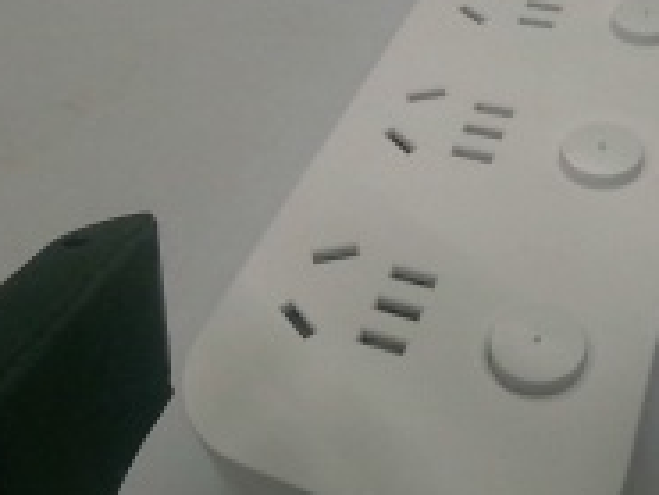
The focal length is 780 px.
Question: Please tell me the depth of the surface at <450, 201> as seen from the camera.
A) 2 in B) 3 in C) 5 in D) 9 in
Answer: C

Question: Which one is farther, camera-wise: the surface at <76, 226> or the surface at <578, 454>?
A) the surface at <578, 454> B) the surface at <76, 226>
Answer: B

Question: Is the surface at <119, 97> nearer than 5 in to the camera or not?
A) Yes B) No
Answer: B

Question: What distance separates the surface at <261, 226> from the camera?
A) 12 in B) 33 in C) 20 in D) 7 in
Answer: D

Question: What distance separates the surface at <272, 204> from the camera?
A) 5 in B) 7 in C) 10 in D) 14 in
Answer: B

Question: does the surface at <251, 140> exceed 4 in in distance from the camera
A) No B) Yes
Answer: B

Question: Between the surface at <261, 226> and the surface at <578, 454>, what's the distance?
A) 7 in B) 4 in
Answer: B

